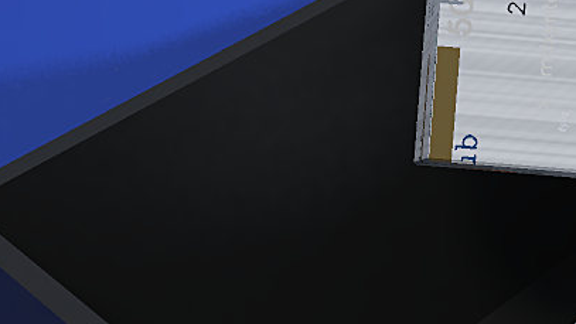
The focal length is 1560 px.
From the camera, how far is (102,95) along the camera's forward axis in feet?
2.47

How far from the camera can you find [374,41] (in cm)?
48.9

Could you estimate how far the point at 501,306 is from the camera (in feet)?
1.97

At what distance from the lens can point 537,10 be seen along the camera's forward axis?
424 millimetres

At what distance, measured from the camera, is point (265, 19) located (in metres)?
0.79

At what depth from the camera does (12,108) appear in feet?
2.47

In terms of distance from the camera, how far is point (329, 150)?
497 millimetres

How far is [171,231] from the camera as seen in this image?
1.528ft

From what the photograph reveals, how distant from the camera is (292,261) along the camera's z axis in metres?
0.51

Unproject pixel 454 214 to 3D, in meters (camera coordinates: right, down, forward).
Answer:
(0.060, 0.019, 0.556)
